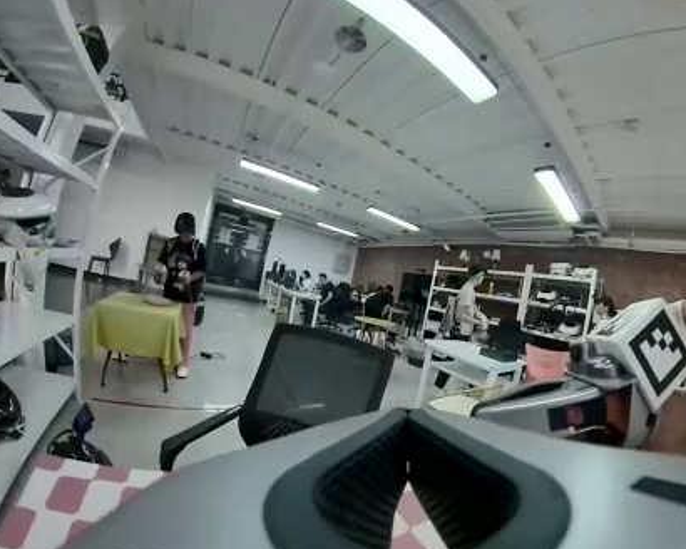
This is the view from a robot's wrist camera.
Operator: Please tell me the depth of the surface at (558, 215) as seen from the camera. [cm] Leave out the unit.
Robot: 287.8
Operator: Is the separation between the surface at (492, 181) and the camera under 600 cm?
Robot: Yes.
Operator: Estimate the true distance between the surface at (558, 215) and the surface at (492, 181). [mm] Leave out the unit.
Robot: 1224
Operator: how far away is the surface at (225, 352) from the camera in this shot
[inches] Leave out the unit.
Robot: 118.0
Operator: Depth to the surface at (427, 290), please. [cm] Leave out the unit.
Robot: 454.8
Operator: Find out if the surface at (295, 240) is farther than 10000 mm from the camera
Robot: No.
